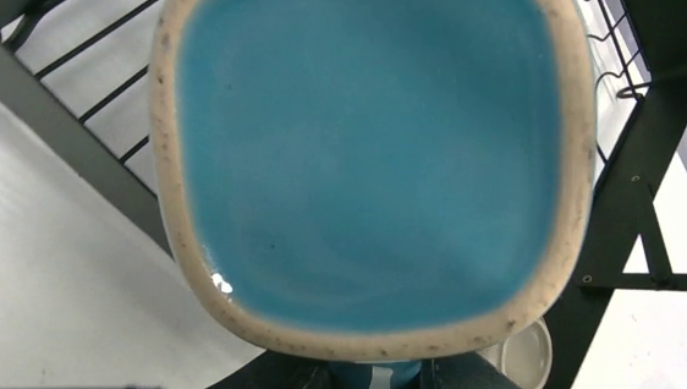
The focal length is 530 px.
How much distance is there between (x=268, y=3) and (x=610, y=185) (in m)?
0.364

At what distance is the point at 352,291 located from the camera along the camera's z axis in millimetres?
83

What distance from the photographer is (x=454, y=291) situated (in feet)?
0.262

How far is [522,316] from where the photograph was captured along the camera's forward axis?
0.254 ft

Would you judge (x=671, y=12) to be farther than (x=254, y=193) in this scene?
Yes

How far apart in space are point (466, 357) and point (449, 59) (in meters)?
0.049

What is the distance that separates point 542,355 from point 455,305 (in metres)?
0.204

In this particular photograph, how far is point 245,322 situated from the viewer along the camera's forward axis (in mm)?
84

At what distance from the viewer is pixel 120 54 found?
0.223 m

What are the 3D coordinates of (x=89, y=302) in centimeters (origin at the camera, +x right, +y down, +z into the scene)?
(-9.5, 4.1, 20.9)

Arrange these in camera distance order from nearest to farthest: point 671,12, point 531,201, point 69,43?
point 531,201 < point 69,43 < point 671,12

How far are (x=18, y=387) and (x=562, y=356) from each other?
0.833ft

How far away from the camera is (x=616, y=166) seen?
39.0 centimetres

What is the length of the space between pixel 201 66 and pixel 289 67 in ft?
0.042

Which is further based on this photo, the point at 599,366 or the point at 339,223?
the point at 599,366

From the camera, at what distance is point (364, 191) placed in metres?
0.083

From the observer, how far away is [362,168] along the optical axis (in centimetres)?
8.3

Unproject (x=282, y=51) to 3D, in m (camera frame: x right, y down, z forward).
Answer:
(-0.009, -0.021, 0.083)

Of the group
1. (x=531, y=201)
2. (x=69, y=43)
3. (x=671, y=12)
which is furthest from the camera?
(x=671, y=12)

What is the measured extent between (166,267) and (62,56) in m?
0.087

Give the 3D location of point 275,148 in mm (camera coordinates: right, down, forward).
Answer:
(-10, -7, 84)

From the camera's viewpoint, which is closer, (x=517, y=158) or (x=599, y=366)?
(x=517, y=158)

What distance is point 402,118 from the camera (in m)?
0.082
